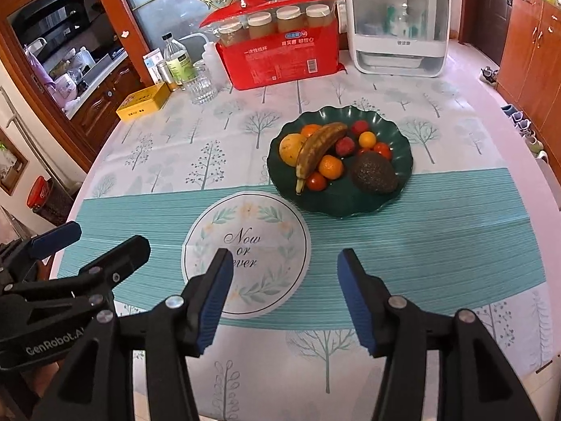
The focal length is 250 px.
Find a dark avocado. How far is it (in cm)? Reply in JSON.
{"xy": [373, 174], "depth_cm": 32.9}
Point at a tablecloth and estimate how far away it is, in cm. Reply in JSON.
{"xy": [426, 235], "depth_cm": 31.0}
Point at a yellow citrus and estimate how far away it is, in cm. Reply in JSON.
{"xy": [290, 150], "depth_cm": 38.4}
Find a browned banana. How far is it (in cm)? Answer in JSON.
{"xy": [316, 150], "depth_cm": 35.5}
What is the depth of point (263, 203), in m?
0.397
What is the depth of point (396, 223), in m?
0.332
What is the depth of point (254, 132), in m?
0.504
